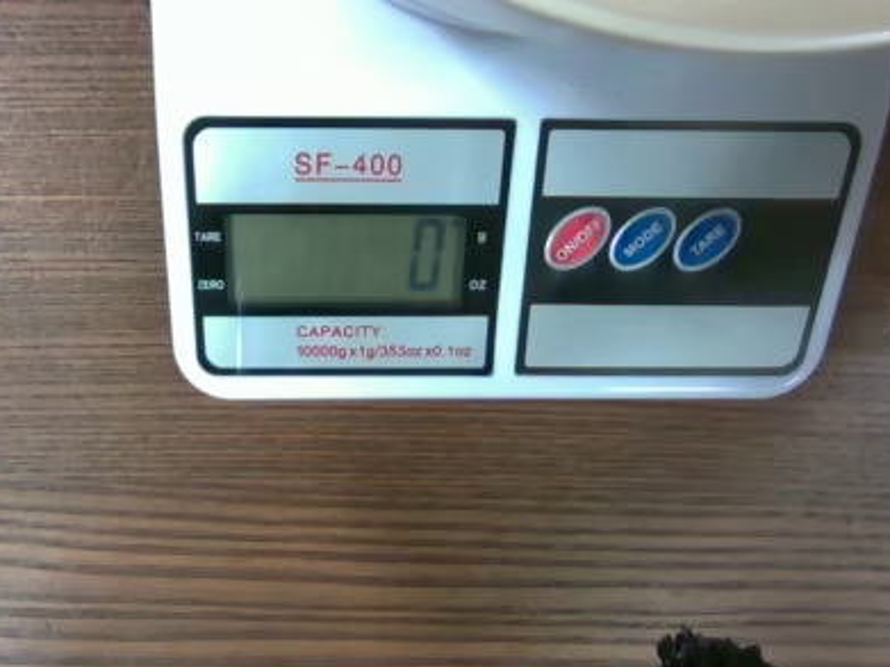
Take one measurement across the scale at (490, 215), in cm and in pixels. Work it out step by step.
Real size ≈ 15.2 cm
Opposite edges: (165, 199), (866, 199)
Size in pixels = 866 − 165 = 701 px
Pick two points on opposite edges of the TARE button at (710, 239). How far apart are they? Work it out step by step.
Real size ≈ 1.6 cm
Opposite edges: (680, 270), (736, 213)
Size in pixels = √((736 − 680)² + (270 − 213)²) = 80 px
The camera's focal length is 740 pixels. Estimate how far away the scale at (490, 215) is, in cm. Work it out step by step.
Depth = focal length × real size / size in pixels = 740 × 15.2 / 701 = 16.0 cm
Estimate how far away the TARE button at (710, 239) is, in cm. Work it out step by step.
Depth = focal length × real size / size in pixels = 740 × 1.6 / 80 = 14.8 cm
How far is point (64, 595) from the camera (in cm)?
20.3
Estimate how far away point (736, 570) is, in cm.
20.6
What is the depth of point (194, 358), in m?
0.17
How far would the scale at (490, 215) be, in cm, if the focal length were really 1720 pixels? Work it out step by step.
Depth = focal length × real size / size in pixels = 1720 × 15.2 / 701 = 37.3 cm
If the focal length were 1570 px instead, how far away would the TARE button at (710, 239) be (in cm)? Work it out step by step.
Depth = focal length × real size / size in pixels = 1570 × 1.6 / 80 = 31.4 cm
